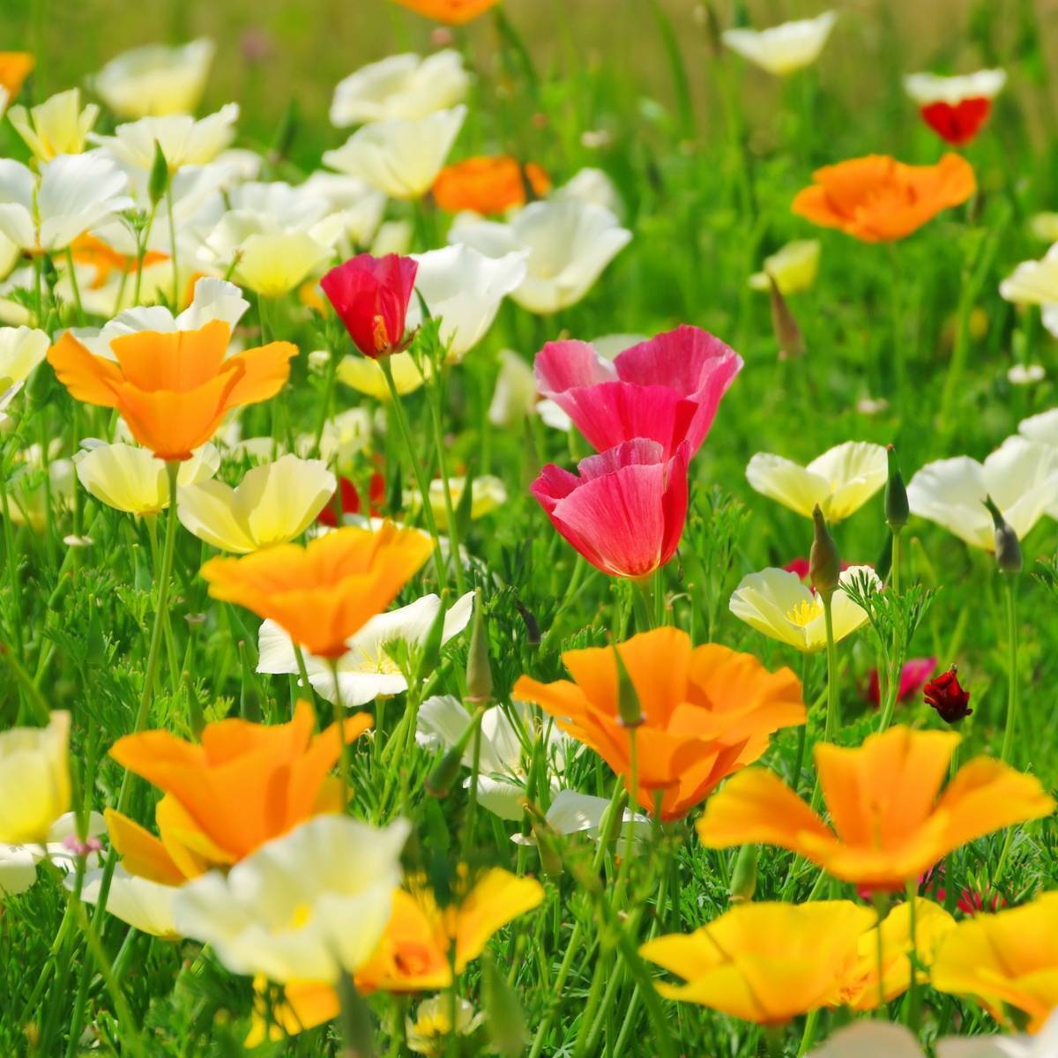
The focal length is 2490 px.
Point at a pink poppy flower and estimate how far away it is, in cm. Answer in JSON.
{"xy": [641, 387], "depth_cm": 68.7}
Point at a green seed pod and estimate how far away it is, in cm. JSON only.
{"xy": [823, 557], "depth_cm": 66.7}
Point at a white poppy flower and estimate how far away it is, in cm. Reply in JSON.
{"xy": [300, 901], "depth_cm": 49.7}
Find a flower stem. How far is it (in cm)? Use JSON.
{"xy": [416, 469], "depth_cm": 73.4}
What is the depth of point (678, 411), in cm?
68.9
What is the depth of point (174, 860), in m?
0.569
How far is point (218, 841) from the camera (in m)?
0.533
